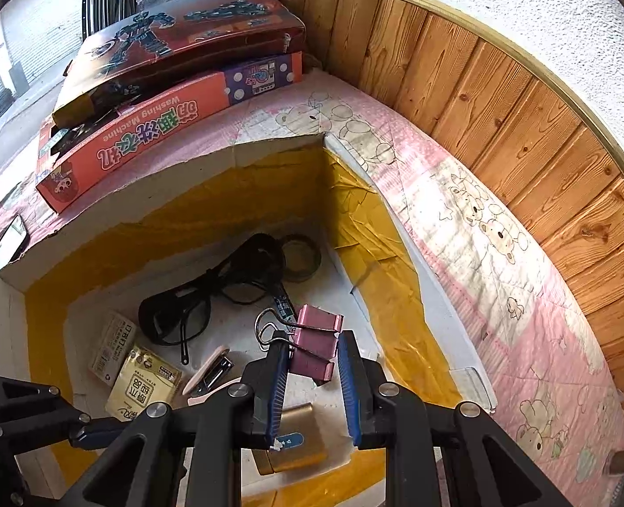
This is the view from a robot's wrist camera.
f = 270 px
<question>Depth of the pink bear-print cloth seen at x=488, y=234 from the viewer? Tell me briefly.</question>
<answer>The pink bear-print cloth seen at x=488, y=234 has a depth from the camera of 331 millimeters.</answer>
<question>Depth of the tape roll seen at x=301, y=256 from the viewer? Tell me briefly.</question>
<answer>The tape roll seen at x=301, y=256 has a depth from the camera of 266 millimeters.</answer>
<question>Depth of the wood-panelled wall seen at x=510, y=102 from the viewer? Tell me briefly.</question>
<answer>The wood-panelled wall seen at x=510, y=102 has a depth from the camera of 267 millimeters.</answer>
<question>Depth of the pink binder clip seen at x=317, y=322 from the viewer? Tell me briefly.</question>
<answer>The pink binder clip seen at x=317, y=322 has a depth from the camera of 133 millimeters.</answer>
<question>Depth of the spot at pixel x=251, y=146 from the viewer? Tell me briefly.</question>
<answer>The spot at pixel x=251, y=146 has a depth from the camera of 178 millimeters.</answer>
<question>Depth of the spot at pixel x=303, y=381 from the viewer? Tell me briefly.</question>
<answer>The spot at pixel x=303, y=381 has a depth from the camera of 218 millimeters.</answer>
